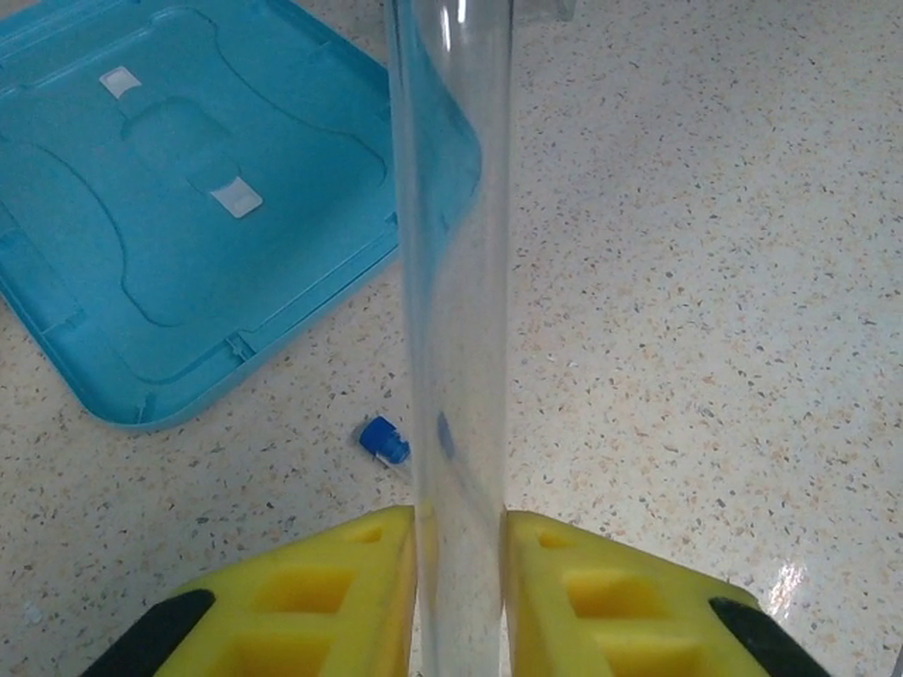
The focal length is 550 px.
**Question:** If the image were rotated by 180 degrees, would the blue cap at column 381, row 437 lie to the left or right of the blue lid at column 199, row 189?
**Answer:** left

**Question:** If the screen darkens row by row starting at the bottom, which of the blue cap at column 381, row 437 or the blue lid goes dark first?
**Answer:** the blue cap

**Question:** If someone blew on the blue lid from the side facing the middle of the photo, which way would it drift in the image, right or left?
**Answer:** left

